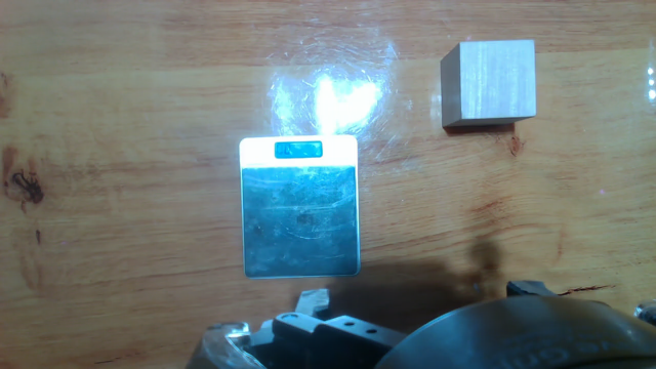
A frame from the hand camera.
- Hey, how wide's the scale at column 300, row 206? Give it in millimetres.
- The width of the scale at column 300, row 206 is 104 mm.
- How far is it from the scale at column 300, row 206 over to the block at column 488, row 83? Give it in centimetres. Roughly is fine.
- The segment joining the scale at column 300, row 206 and the block at column 488, row 83 has a length of 19 cm.
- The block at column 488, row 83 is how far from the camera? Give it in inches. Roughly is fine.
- In camera coordinates, the block at column 488, row 83 has a depth of 14 in.
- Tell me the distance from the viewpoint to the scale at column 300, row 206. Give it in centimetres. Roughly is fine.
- In this image, the depth of the scale at column 300, row 206 is roughly 41 cm.
